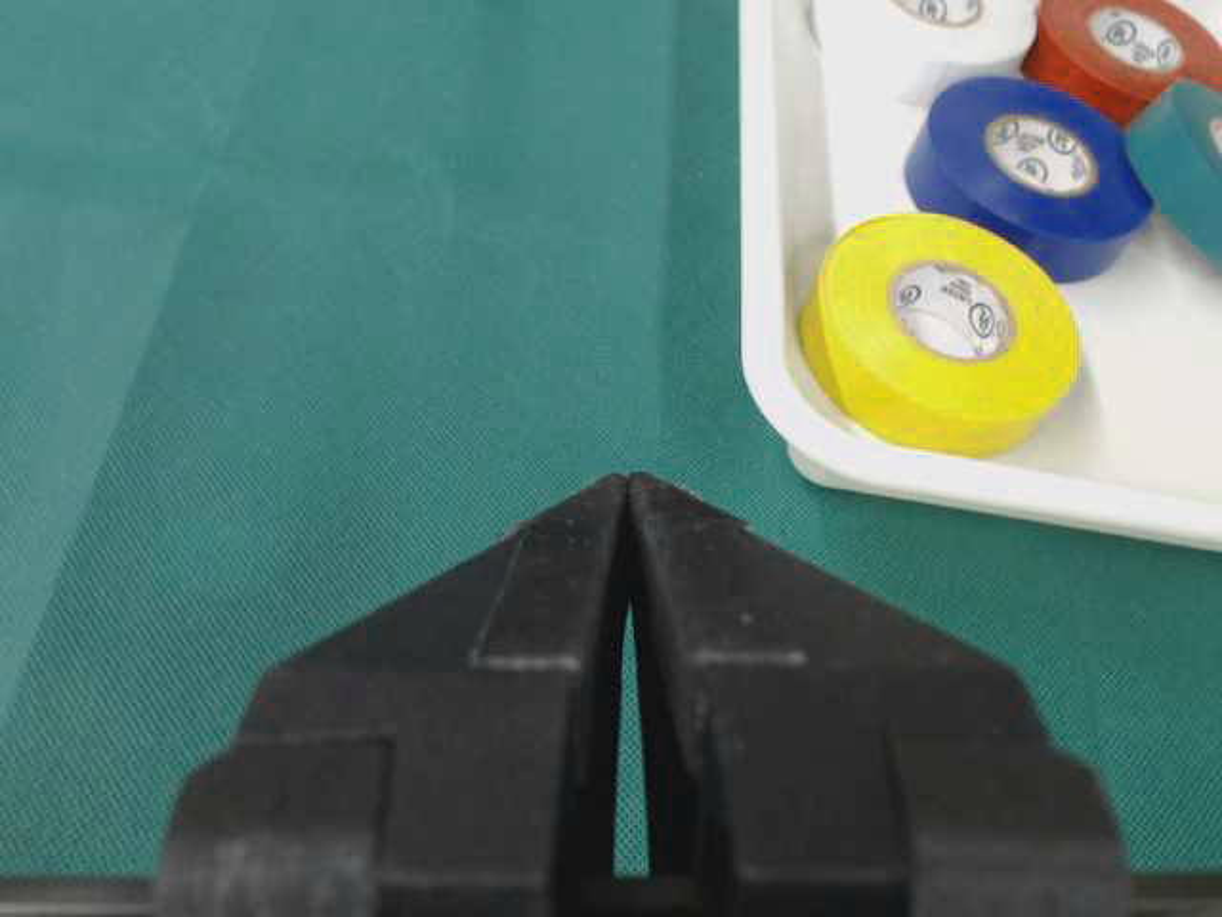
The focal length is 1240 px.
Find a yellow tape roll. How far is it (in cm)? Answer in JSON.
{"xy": [942, 333], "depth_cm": 30.9}
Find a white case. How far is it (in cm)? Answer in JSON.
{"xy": [802, 411], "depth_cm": 26.8}
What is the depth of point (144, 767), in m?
0.236
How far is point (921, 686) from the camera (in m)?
0.092
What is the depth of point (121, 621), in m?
0.252
